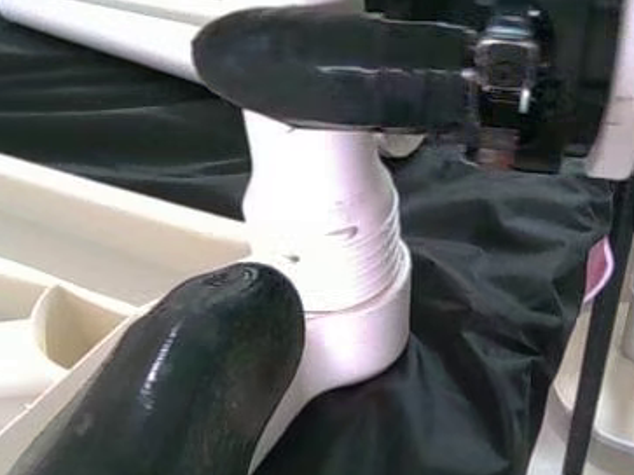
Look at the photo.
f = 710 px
- How far off is the point at column 507, row 238 from whoever took this picture in meters? Roughly is fine. Leave out the unit.
= 0.30
- what's the real distance the point at column 568, row 30 to the point at column 119, row 406
(Unit: meters) Roughly is fine. Leave out the unit.
= 0.13
- Depth of the point at column 479, row 348 from the viewer in meters? Roughly is fine. Leave out the unit.
= 0.25
